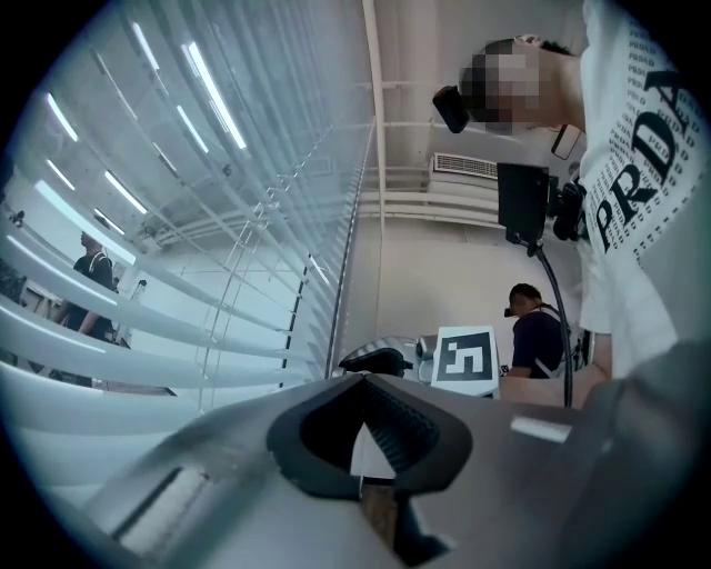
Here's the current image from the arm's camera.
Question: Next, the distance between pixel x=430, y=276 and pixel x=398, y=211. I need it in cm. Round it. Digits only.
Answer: 65

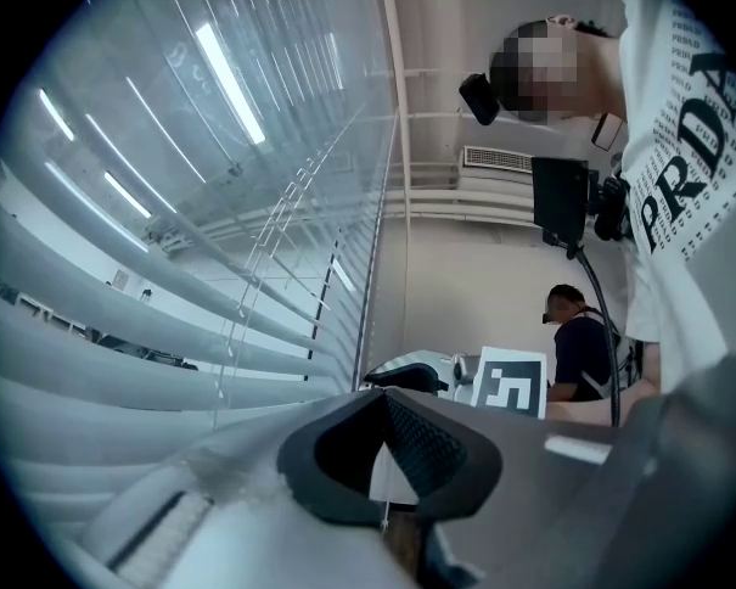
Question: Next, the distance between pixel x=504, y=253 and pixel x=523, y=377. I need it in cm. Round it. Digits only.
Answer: 177

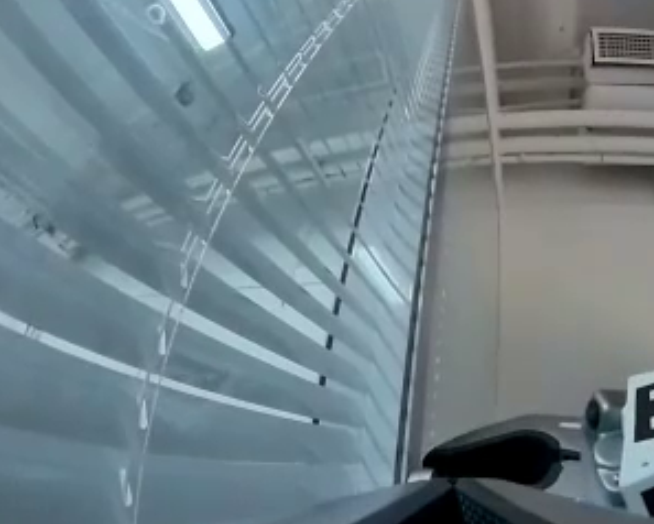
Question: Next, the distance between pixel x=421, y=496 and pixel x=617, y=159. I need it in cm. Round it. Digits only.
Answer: 170

